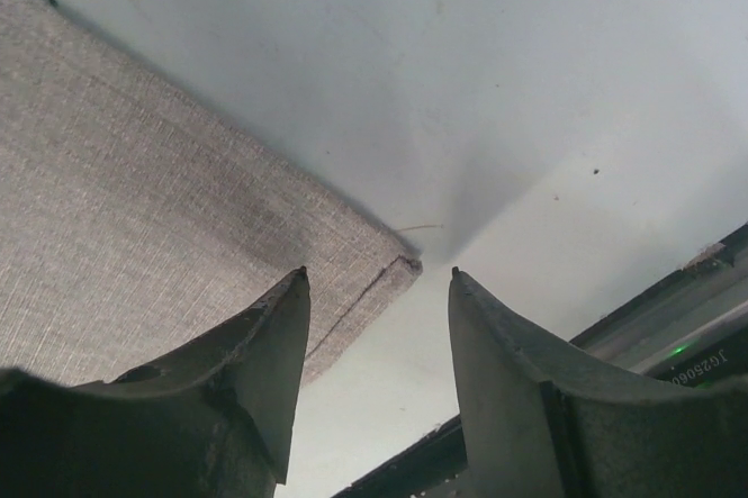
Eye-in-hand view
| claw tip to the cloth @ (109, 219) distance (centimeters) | 8.4 |
